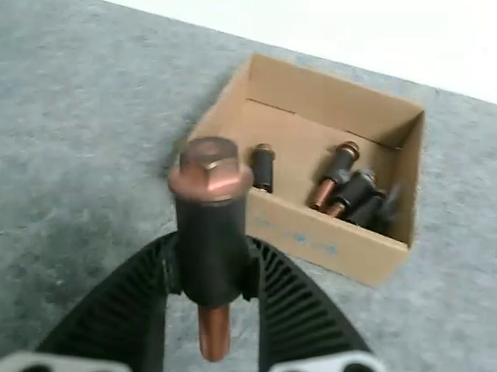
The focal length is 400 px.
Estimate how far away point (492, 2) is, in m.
0.377
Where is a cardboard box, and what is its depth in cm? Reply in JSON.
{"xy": [303, 111], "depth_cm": 37.3}
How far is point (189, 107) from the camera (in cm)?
37.1
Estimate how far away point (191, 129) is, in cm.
35.0
